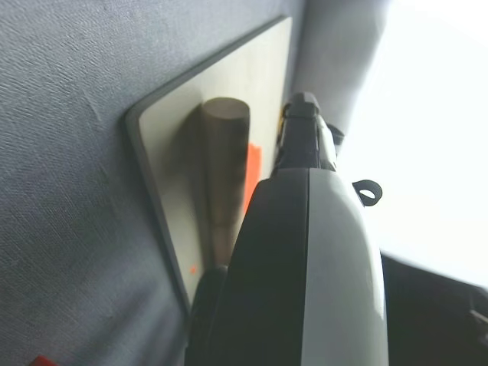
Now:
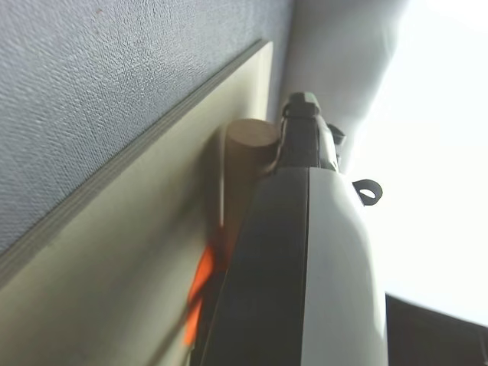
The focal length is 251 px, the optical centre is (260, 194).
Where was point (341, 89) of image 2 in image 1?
[342, 62]
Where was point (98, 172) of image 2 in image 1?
[212, 55]
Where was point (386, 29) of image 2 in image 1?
[376, 15]
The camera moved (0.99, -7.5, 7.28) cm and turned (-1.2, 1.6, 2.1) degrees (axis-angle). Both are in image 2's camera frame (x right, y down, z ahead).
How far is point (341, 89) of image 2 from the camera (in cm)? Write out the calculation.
Match in image 1: (342, 62)
Lens distortion: small
Corrected for the turn = (342, 62) rotated by (1.2, -1.6, -2.1) degrees = (330, 54)
Disparity in y = 54 - 89 = -35 px
Pixels from centre = 54 - 194 = -140 px
Depth = (focal length * move down - pixels from centre * move ahead) / disparity = (251 * (-7.5) - (-140) * 7.28) / (-35) = (-1882.5 - (-1019.2)) / (-35) = -863.3 / (-35) = 24.7 cm
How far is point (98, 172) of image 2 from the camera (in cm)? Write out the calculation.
Match in image 1: (212, 55)
Lens distortion: small
Corrected for the turn = (212, 55) rotated by (1.2, -1.6, -2.1) degrees = (199, 49)
Disparity in y = 49 - 172 = -123 px
Pixels from centre = 49 - 194 = -145 px
Depth = (focal length * move down - pixels from centre * move ahead) / disparity = (251 * (-7.5) - (-145) * 7.28) / (-123) = (-1882.5 - (-1055.6)) / (-123) = -826.9 / (-123) = 6.7 cm
